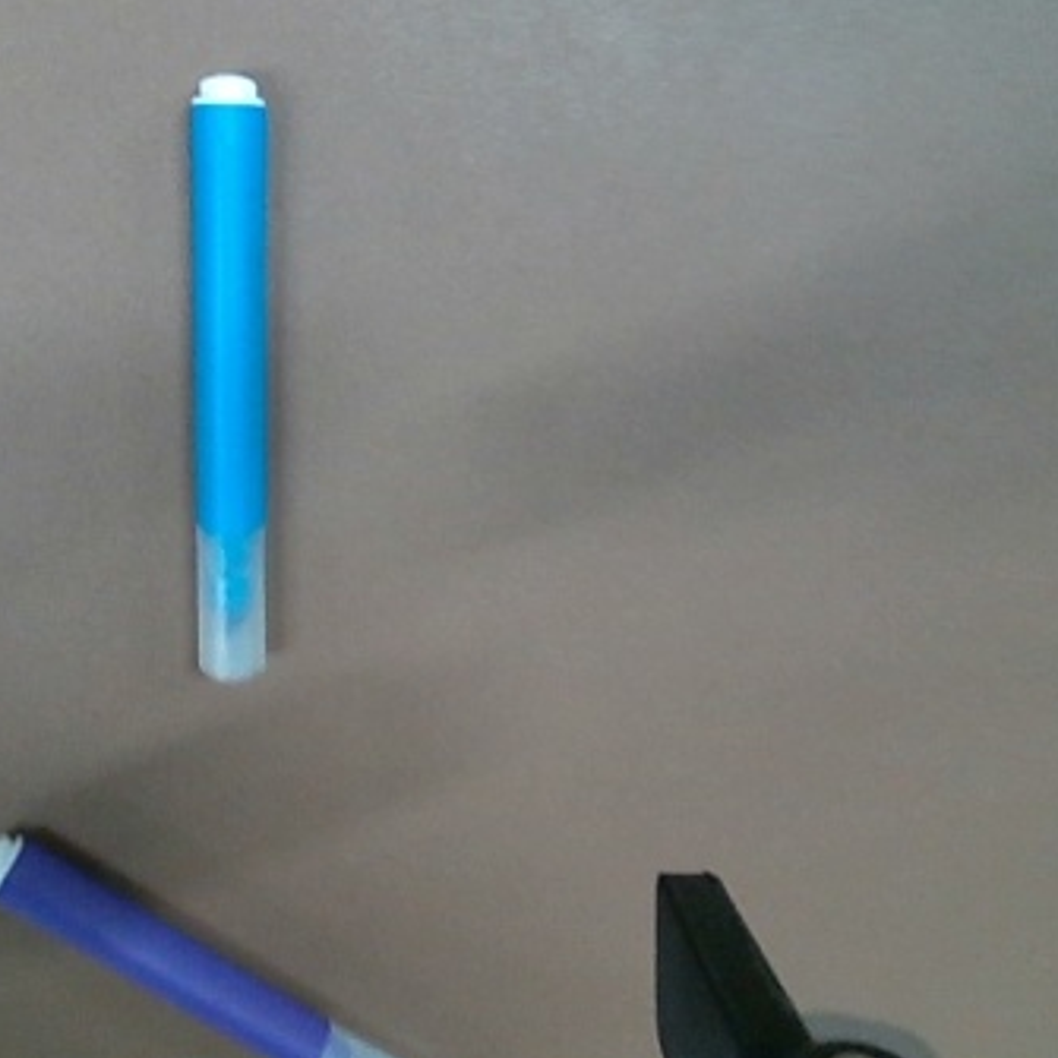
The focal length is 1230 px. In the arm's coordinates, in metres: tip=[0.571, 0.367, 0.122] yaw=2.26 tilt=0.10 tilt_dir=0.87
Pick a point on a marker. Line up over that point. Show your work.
Marker: pixel (36, 882)
Going straight down, the gripper lands at: (315, 595)
Gap right in the picture ≈ -0.067 m
Gap up in the picture ≈ -0.067 m
Picture right, in the arm's axes = (cos(yaw), sin(yaw)) = (cos(2.26), sin(2.26)) = (-0.636, 0.772)
Picture up, in the arm's axes = (-sin(yaw), cos(yaw)) = (-0.772, -0.636)
Move = gap right * picture right + gap up * picture up = -0.067 * (-0.636, 0.772) + (-0.067) * (-0.772, -0.636) = (0.094, -0.009) m
Goal = tip + move = (0.571, 0.367) + (0.094, -0.009) = (0.665, 0.358) m
Distance to move = sqrt(0.094^2 + (-0.009)^2) = 0.094 m
Lined up before the move (within 0.02 m)? 0.094 >= 0.02, so no
